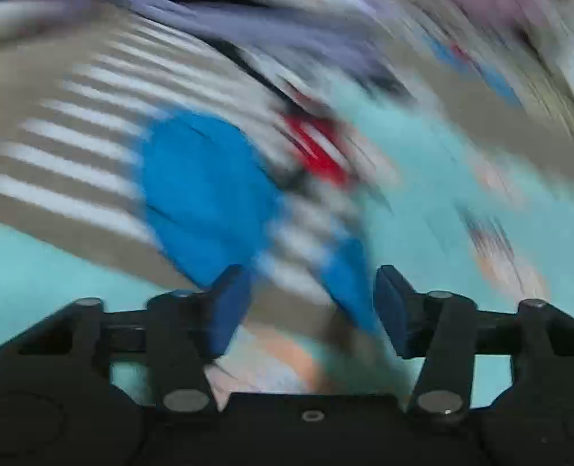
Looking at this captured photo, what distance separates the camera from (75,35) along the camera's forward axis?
264 millimetres

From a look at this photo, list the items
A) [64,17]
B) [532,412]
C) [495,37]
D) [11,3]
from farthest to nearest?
[495,37] → [64,17] → [11,3] → [532,412]

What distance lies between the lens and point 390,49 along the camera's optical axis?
1.650 ft

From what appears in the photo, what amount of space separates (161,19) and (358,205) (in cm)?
23.8

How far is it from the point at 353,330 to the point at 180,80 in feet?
0.655

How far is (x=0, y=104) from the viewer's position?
0.192 m

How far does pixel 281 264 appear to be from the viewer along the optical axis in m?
0.198

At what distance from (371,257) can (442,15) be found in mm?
934

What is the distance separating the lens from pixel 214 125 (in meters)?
0.253

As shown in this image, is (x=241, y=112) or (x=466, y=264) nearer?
(x=466, y=264)

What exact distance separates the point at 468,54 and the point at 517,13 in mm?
704

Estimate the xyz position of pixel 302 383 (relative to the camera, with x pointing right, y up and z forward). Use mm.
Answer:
(5, -58, 158)

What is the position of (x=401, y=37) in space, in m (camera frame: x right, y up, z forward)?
(0.168, 0.287, 0.570)

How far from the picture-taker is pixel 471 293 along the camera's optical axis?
0.737ft

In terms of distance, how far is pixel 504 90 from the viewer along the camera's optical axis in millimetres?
612

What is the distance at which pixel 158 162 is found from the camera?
0.697ft

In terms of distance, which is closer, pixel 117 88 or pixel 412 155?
pixel 117 88

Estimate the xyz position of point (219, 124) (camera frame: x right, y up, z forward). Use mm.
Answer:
(-42, 66, 256)

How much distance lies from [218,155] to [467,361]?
187 mm

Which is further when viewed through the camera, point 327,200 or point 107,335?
point 327,200

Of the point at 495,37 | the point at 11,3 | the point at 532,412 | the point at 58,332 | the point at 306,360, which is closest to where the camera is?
the point at 532,412

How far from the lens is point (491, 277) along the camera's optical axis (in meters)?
0.242

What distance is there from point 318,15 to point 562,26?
43.46 inches
